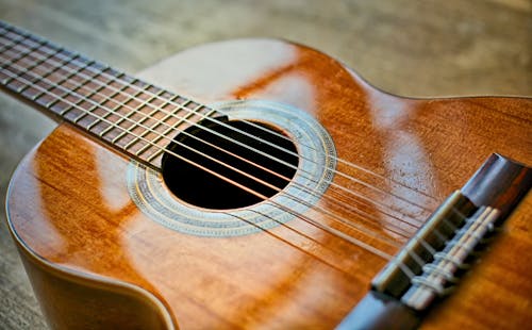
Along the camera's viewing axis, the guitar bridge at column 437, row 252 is 467 millimeters out.
